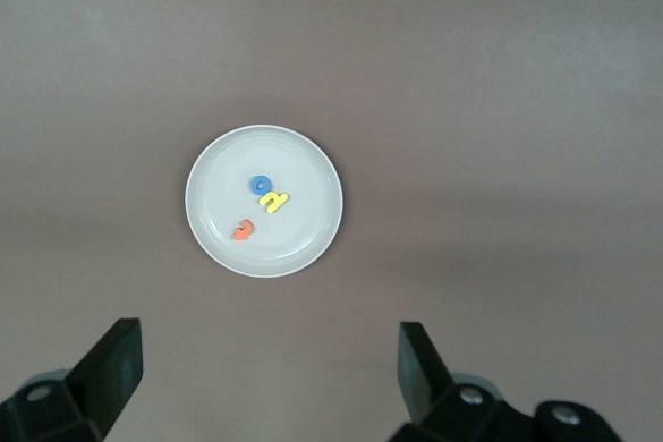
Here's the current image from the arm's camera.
the beige plate at <306, 234> left or right of hand: Right
the beige plate at <306, 234> forward separation from the fingertips along the approach axis: 408mm
